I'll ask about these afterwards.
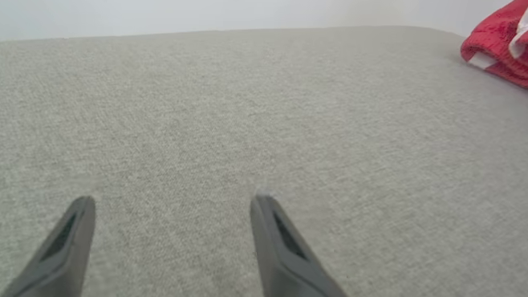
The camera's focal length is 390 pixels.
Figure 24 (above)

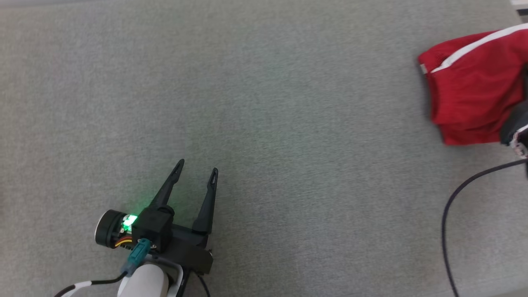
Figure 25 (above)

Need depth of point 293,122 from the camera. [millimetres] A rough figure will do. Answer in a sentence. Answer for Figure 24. I'd say 205 millimeters.
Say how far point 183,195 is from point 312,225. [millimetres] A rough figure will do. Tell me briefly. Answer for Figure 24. Estimated: 46 millimeters.
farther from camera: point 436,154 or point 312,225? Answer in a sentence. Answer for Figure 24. Point 436,154 is deeper.
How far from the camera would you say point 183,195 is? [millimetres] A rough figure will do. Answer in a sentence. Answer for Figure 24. That's 134 millimeters.
